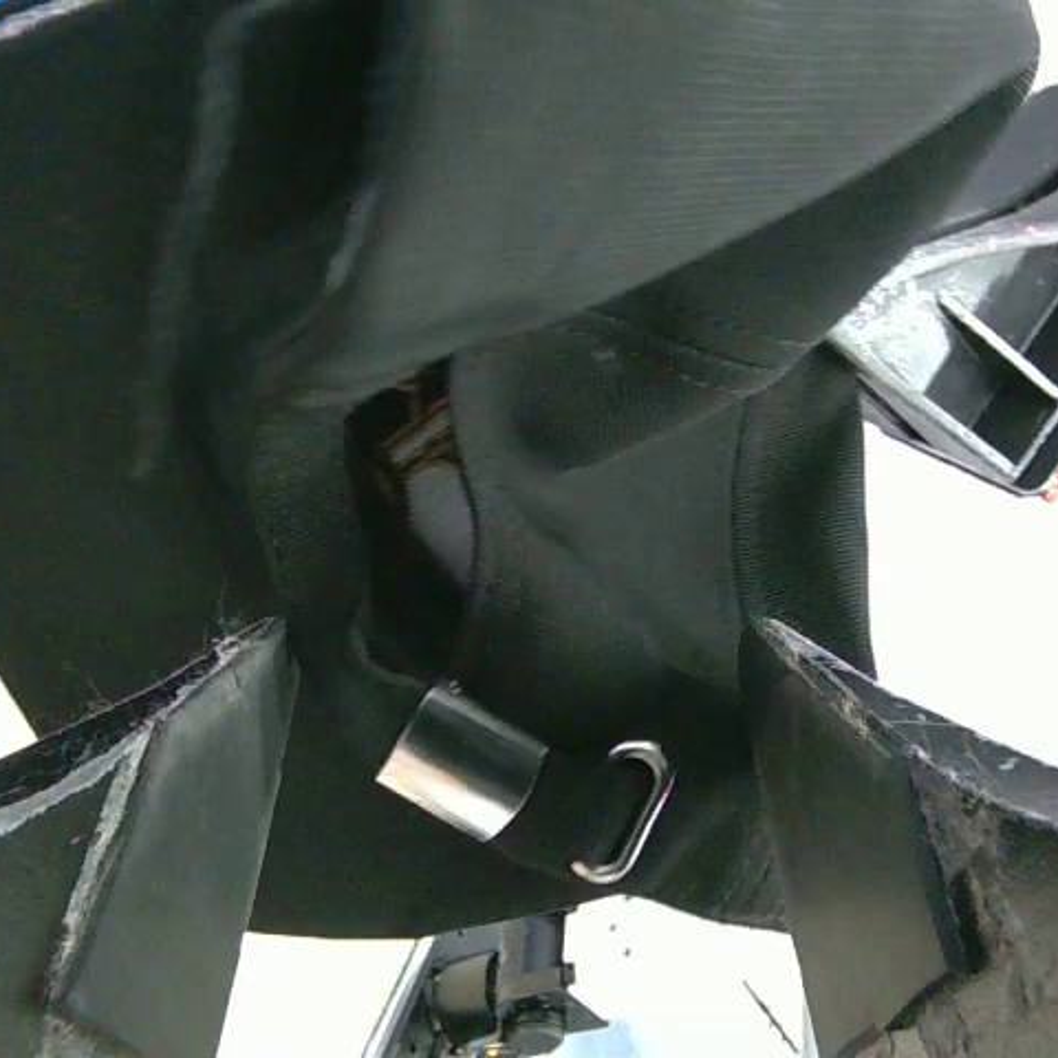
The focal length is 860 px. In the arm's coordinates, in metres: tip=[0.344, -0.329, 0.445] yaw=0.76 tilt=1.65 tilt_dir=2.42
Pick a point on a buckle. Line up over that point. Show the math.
Buckle: pixel (638, 754)
Where the gripper would land: (431, 691)
Error right in the picture ≈ 0.037 m
Error up in the picture ≈ -0.003 m
Picture right, in the arm's axes = (cos(yaw), sin(yaw)) = (cos(0.76), sin(0.76)) = (0.725, 0.689)
Picture up, in the arm's axes = (-sin(yaw), cos(yaw)) = (-0.689, 0.725)
Move = error right · picture right + error up · picture up = 0.037 · (0.725, 0.689) + (-0.003) · (-0.689, 0.725) = (0.029, 0.023) m
New position = tip + move = (0.344, -0.329) + (0.029, 0.023) = (0.373, -0.306) m
Length of the move = √(0.029² + 0.023²) = 0.037 m
Lined up before moving (within 0.02 m)? 0.037 ≥ 0.02, so no
